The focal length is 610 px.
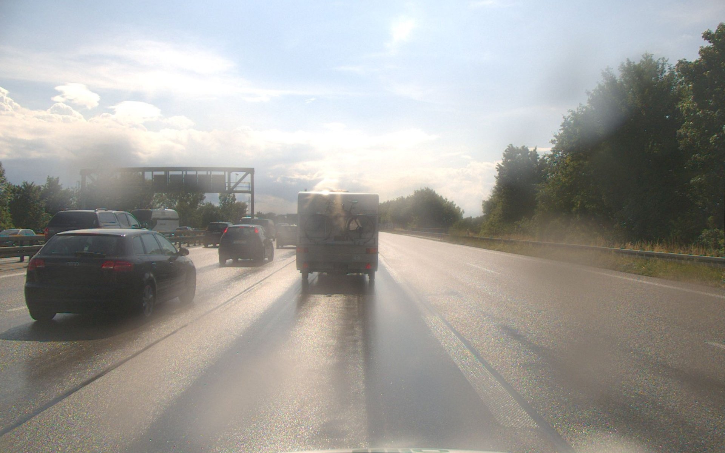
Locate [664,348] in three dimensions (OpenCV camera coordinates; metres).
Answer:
(3.74, 1.52, 7.68)

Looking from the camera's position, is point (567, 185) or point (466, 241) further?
point (466, 241)

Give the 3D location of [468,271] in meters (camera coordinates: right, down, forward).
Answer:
(3.48, 1.59, 21.12)

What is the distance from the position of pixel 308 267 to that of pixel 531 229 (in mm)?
35014

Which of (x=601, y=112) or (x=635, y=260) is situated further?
(x=601, y=112)

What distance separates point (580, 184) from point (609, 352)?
112 feet

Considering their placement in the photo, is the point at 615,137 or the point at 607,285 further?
the point at 615,137

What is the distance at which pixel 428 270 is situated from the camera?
2113cm

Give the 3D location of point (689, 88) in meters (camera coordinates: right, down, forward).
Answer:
(11.41, -4.56, 21.68)

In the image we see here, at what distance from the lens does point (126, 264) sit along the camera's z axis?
8.80 m

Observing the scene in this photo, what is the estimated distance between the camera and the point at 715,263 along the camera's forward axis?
1825 centimetres

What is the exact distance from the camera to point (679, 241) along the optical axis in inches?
995

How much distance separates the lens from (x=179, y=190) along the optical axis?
243 feet

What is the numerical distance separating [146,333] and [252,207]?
65.9 m

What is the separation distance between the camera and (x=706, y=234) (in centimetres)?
2331

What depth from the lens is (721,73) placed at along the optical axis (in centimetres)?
2036

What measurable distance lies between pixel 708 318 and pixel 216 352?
840cm

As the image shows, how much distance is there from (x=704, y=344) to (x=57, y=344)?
8.46 m

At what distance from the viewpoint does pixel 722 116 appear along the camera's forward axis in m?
22.5

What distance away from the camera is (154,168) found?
241ft

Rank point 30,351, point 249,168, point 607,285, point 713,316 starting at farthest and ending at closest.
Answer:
1. point 249,168
2. point 607,285
3. point 713,316
4. point 30,351

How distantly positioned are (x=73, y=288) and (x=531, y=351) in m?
6.25

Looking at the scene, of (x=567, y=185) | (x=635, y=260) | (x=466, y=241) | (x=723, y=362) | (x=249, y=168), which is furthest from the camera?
(x=249, y=168)
